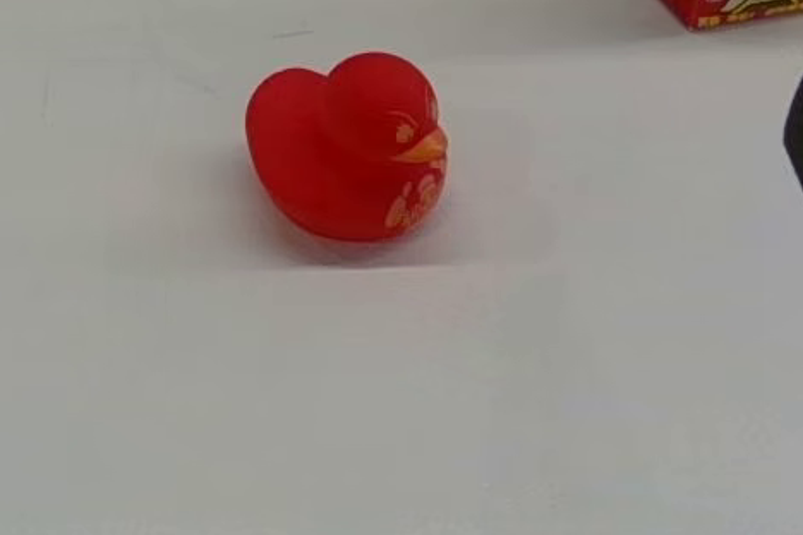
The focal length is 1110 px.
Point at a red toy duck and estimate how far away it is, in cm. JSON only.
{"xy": [349, 146], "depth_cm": 24.2}
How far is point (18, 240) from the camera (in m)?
0.264
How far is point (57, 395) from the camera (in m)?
0.230
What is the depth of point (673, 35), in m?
0.322
